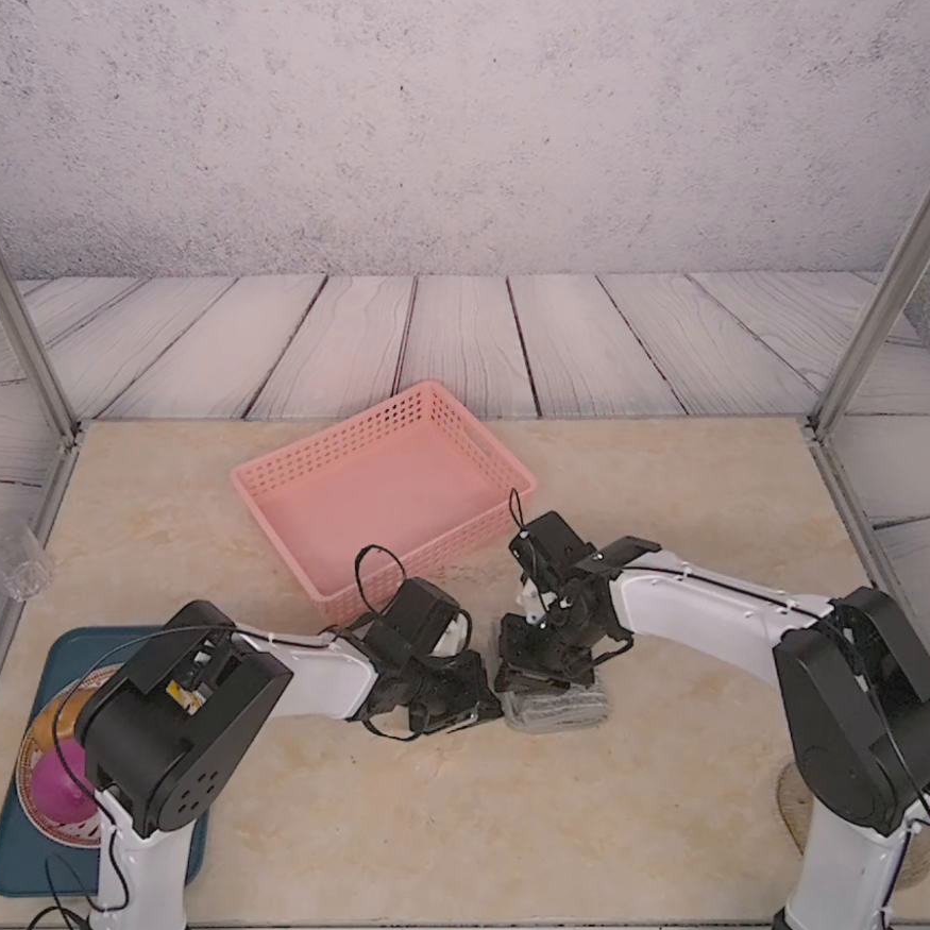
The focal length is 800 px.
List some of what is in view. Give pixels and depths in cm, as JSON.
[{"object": "clear plastic cup", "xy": [5, 548], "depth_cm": 104.7}]
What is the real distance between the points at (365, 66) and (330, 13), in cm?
6.3
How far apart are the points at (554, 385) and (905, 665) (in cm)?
76.3
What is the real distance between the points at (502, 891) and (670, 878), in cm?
17.2
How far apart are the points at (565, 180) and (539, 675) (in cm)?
58.9
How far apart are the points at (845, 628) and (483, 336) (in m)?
0.710
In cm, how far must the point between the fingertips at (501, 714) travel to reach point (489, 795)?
9.1
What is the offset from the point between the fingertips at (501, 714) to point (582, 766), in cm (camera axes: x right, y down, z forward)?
8.7, 4.9, -3.1
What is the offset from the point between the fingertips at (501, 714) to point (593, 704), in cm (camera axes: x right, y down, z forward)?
10.0, -2.0, -2.6
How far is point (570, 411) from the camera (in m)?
1.263
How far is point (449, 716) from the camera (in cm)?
84.7
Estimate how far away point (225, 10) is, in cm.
84.3
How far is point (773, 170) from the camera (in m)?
0.970
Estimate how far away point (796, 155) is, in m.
0.955
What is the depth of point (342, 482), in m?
1.142
